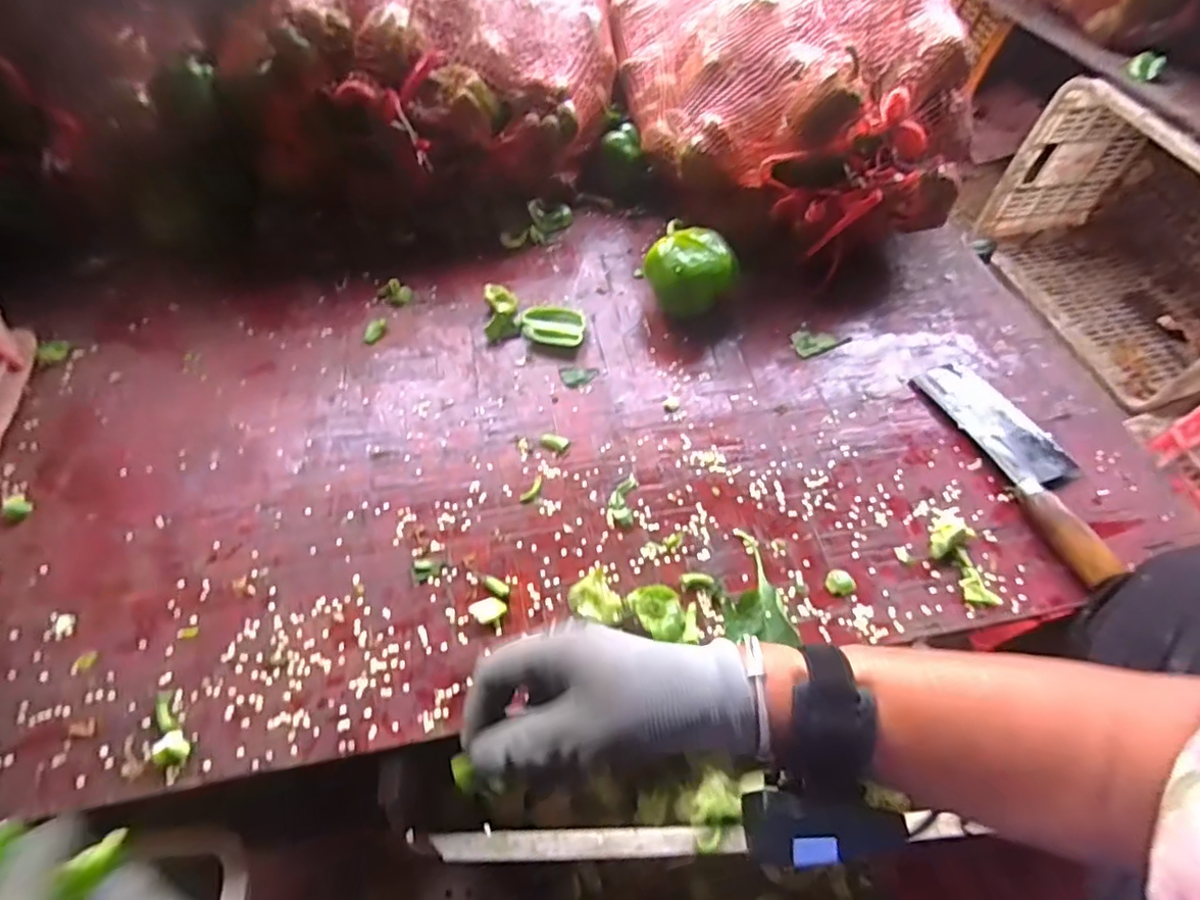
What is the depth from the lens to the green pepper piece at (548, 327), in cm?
64.0
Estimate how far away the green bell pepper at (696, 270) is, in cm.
65.2
